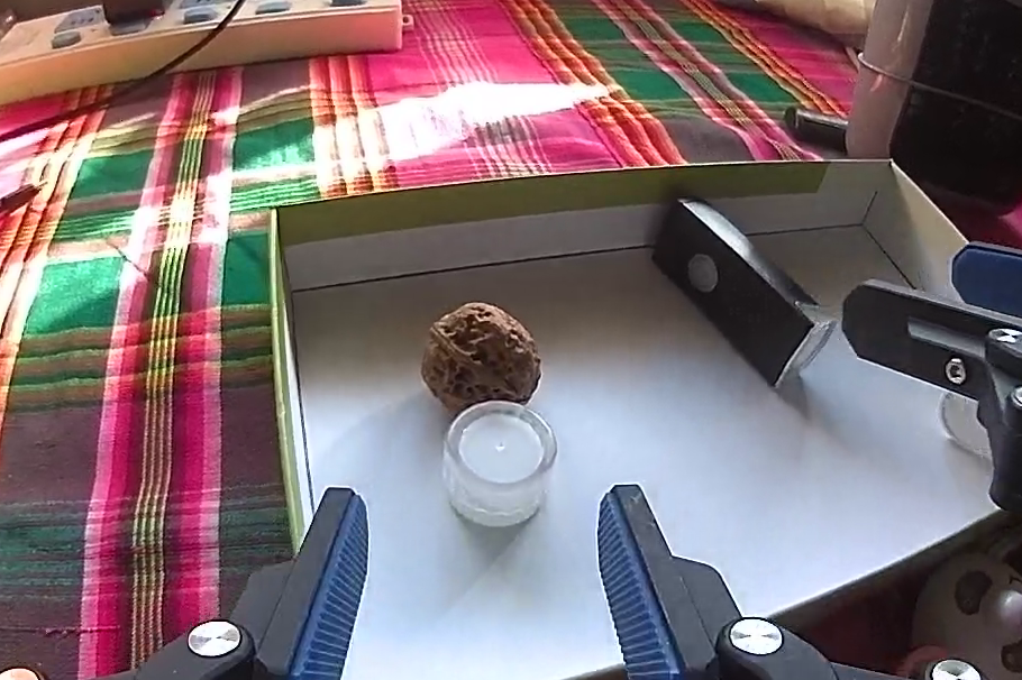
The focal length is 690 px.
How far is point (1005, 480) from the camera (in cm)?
8.4
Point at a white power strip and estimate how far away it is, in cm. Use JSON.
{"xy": [345, 9], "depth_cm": 33.6}
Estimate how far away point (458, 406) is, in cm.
18.0
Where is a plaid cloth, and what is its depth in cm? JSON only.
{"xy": [45, 476], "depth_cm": 16.8}
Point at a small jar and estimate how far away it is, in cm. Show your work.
Pixel: (501, 446)
Edge pixels: (481, 524), (511, 402)
Apparent size = √((511 - 481)² + (524 - 402)²) = 126 px
Real size ≈ 3.1 cm
Depth = focal length × real size / apparent size = 690 × 3.1 / 126 = 17.0 cm
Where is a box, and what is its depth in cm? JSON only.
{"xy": [831, 480], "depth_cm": 18.1}
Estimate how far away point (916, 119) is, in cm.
25.4
